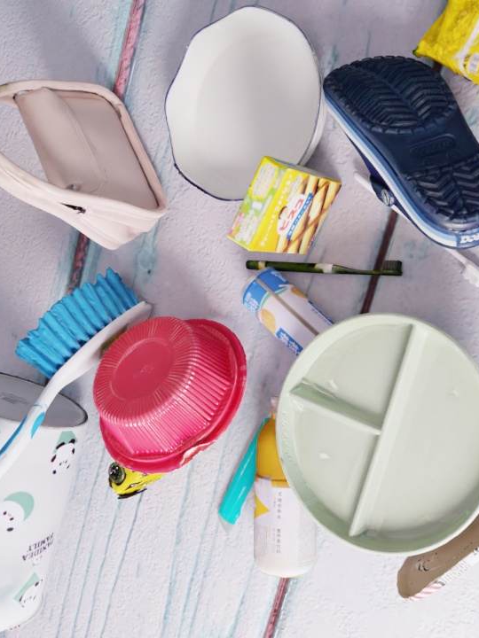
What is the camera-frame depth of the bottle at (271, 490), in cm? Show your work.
Edge pixels: (276, 398), (279, 578)
Real size across the view: about 19.2 cm
Size in pixels = sqrt((279 - 276)^2 + (578 - 398)^2) = 180 px
Focal length: about 810 px
Distance = focal length * real size / size in pixels = 810 * 19.2 / 180 = 86.4 cm
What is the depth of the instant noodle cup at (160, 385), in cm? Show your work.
Edge pixels: (167, 316), (167, 472)
Real size across the view: about 17.2 cm
Size in pixels = 472 - 316 = 156 px
Distance = focal length * real size / size in pixels = 810 * 17.2 / 156 = 89.3 cm
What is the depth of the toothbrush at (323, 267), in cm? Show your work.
Edge pixels: (245, 267), (402, 267)
Real size across the view: about 16.9 cm
Size in pixels = 402 - 245 = 157 px
Distance = focal length * real size / size in pixels = 810 * 16.9 / 157 = 87.2 cm
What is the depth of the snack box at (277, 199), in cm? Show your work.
Edge pixels: (303, 167), (264, 252)
Real size across the view: about 9.5 cm
Size in pixels = sqrt((303 - 264)^2 + (252 - 167)^2) = 94 px
Distance = focal length * real size / size in pixels = 810 * 9.5 / 94 = 81.9 cm
